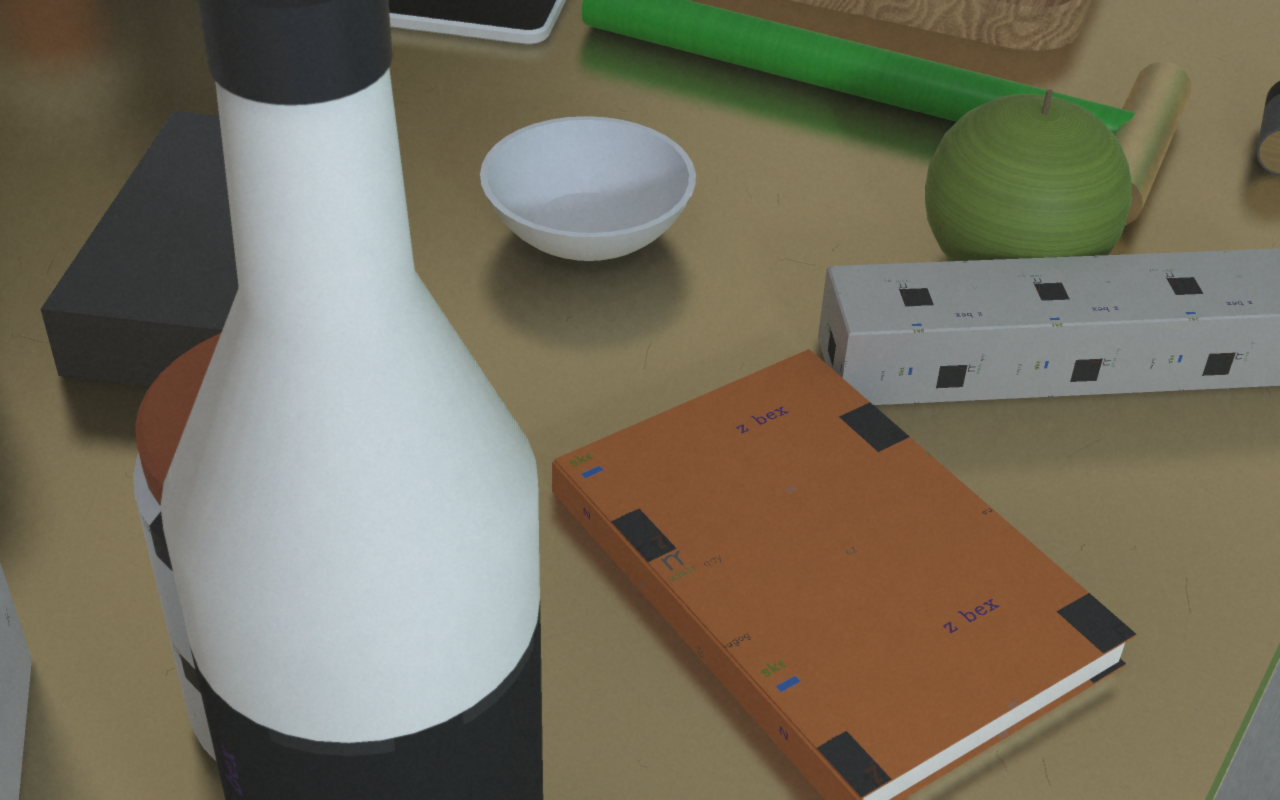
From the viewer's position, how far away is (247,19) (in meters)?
0.252

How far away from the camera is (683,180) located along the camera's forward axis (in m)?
0.710

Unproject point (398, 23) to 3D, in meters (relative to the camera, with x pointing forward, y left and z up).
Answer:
(0.848, 0.124, 0.194)

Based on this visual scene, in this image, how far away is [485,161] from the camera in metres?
0.708

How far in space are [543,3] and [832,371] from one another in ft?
1.067

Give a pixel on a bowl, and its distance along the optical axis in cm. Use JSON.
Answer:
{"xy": [587, 185], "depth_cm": 73.9}

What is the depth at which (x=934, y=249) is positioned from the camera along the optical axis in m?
0.720

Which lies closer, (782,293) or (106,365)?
(106,365)

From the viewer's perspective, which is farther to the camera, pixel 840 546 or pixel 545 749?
pixel 840 546

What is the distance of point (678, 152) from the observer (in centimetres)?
71.8

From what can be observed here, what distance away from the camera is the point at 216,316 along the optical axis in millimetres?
616

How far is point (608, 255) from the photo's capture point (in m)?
0.687

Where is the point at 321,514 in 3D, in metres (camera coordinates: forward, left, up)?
(0.301, 0.058, -0.021)

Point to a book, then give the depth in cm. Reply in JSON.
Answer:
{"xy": [839, 578], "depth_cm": 55.1}

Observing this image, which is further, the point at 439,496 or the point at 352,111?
the point at 439,496

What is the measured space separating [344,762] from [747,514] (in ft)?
0.845

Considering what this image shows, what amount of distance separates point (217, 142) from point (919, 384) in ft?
1.030

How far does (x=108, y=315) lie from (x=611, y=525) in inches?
8.19

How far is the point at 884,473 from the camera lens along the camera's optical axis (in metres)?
0.590
